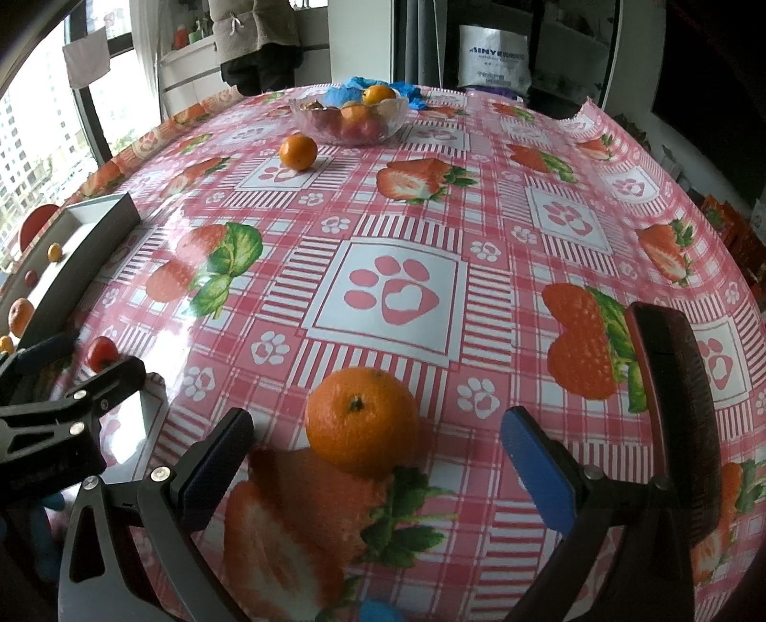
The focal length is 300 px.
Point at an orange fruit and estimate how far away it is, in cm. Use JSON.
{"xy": [363, 417], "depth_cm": 8.7}
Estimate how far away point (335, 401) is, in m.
0.090
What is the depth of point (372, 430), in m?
0.086
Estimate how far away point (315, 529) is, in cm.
8.9
